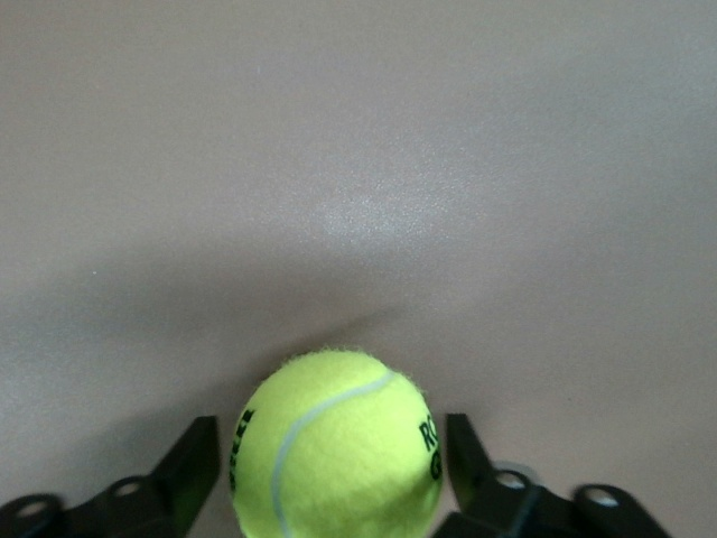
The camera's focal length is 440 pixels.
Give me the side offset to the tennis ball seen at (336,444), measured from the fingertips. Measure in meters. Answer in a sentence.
To be in line with the tennis ball seen at (336,444), the fingertips should slide 0.004 meters right.
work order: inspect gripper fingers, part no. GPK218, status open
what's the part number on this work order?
the part number is GPK218.
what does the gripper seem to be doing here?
it looks like it's picking up or letting go of a tennis ball.
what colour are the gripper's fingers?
the gripper's fingers are black.
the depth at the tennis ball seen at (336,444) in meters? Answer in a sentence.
The camera sees the tennis ball seen at (336,444) at a depth of 0.111 meters.
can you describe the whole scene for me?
a bright yellow-green tennis ball with a pale seam and black lettering sits between two black gripper fingers at the bottom of the view. behind it is a plain greyish surface with a soft patch of glare and some shadows, and the rest of the view is empty.
